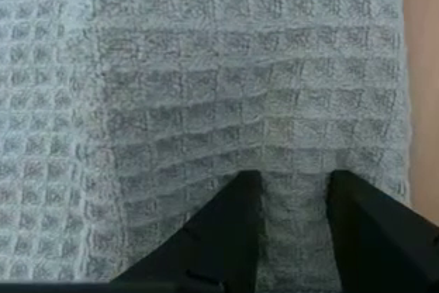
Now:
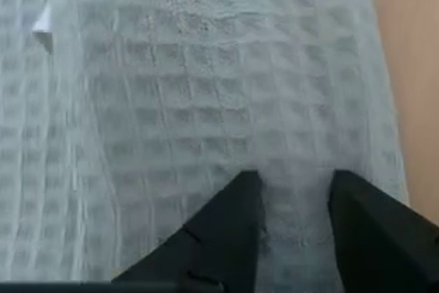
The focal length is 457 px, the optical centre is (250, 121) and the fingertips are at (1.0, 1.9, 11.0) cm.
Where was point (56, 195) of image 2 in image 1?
[57, 207]
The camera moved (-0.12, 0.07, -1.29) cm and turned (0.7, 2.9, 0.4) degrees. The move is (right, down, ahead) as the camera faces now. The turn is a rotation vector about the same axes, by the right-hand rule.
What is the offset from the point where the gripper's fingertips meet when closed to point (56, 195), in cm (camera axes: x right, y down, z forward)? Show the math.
Match in image 1: (57, 207)
Lens distortion: small
With the camera's turn undone = (57, 207) rotated by (-0.7, -2.9, -0.4) degrees = (29, 216)
Disparity in x = 29 − 56 = -27 px
Pixels from centre = 29 − 250 = -221 px
Depth = (focal length × move right − pixels from centre × move ahead) ÷ disparity = (457 × (-0.12) − (-221) × (-1.29)) ÷ (-27) = (-54.84 − 285.09) ÷ (-27) = -339.93 ÷ (-27) = 12.6 cm
Right of the camera = (x − centre x) × depth ÷ focal length = (56 − 250) × 12.6 ÷ 457 = -5.3 cm
Down from the camera = (y − centre y) × depth ÷ focal length = (195 − 121) × 12.6 ÷ 457 = 2.0 cm
Offset = (right, down, depth) − fingertips = (-5.3, 2.0, 12.6) − (1.0, 1.9, 11.0) = (-6.3, 0.1, 1.6) cm
Would the fingertips close on that exact spot? no
